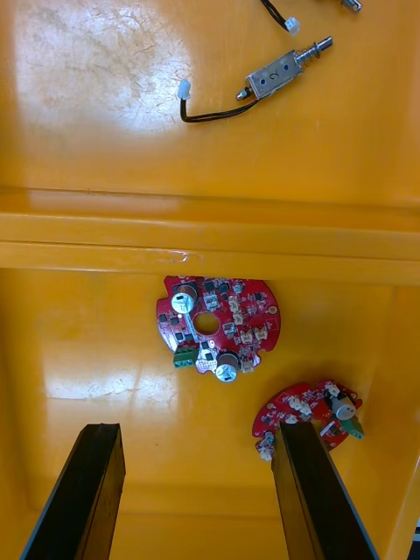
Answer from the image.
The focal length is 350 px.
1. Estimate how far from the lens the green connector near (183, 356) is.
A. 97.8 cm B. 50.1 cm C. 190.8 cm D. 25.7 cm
D.
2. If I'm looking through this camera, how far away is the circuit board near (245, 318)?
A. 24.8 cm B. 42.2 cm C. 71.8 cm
A.
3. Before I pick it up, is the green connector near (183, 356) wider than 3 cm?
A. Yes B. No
B.
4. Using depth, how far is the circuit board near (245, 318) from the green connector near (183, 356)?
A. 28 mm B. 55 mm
B.
